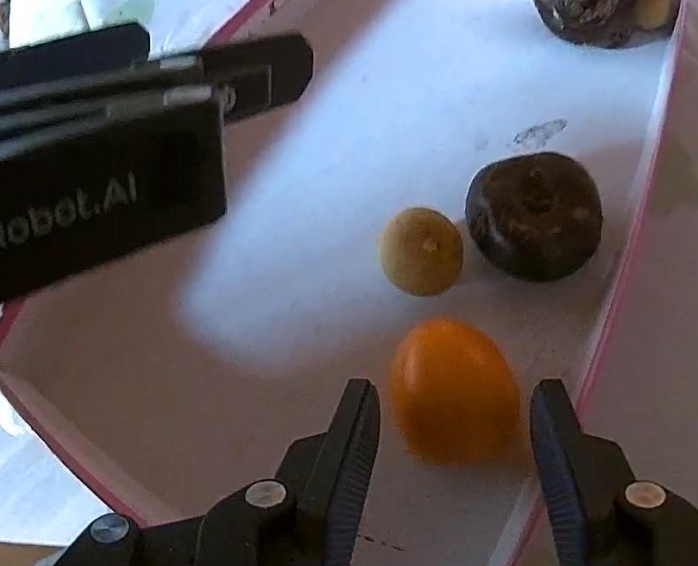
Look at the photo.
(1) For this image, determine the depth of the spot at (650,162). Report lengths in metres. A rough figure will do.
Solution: Around 0.14m.
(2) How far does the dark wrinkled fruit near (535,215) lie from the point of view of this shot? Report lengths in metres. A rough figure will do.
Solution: Around 0.15m.
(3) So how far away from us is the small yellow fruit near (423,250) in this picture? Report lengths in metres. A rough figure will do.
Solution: Around 0.15m.
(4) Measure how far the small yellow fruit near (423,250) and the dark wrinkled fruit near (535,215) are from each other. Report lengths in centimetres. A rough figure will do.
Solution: Around 3cm.
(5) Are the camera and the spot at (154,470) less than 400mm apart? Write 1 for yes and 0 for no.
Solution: 1
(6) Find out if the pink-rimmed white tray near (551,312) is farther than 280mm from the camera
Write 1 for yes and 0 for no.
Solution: 0
